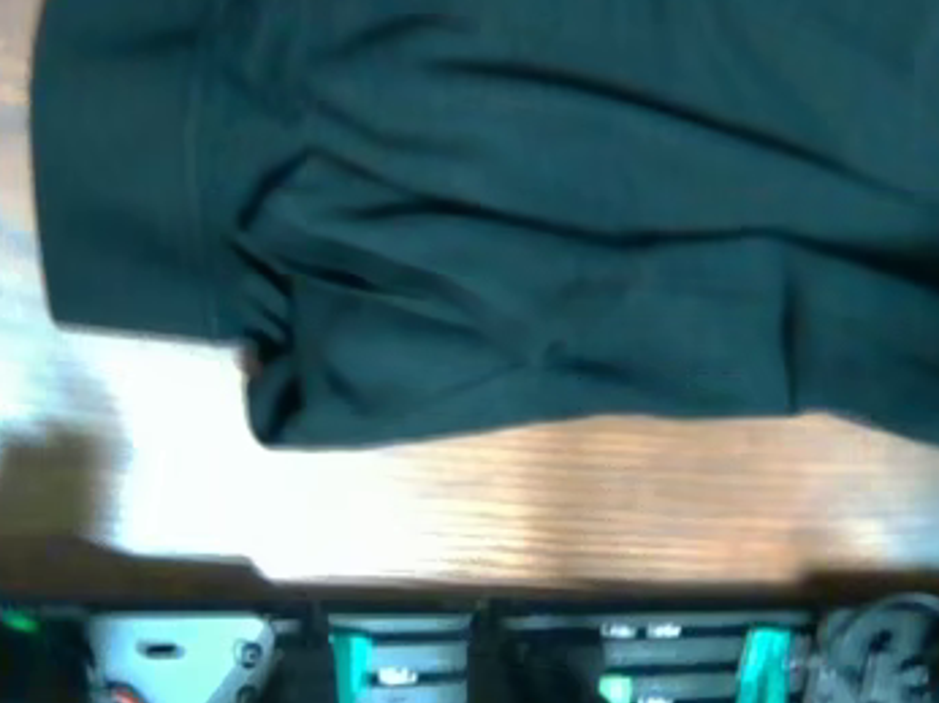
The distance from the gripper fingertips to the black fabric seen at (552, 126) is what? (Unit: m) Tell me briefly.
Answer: The black fabric seen at (552, 126) sits 0.336 meters from the gripper's fingertips.
